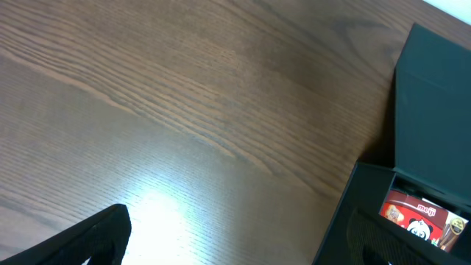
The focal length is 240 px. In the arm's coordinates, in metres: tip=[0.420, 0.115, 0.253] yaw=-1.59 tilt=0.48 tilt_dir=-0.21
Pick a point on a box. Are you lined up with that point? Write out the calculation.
Box: pixel (425, 171)
Spot straight below the gripper: (218, 158)
Gap right in the picture ≈ 0.262 m
Gap up in the picture ≈ -0.009 m
Picture right, in the arm's axes = (cos(yaw), sin(yaw)) = (cos(-1.59), sin(-1.59)) = (-0.019, -1.000)
Picture up, in the arm's axes = (-sin(yaw), cos(yaw)) = (1.000, -0.019)
Move = gap right * picture right + gap up * picture up = 0.262 * (-0.019, -1.000) + (-0.009) * (1.000, -0.019) = (-0.014, -0.262) m
New position = tip + move = (0.420, 0.115) + (-0.014, -0.262) = (0.406, -0.147) m
Distance to move = sqrt((-0.014)^2 + (-0.262)^2) = 0.262 m
Lined up (within 0.02 m)? 0.262 >= 0.02, so no
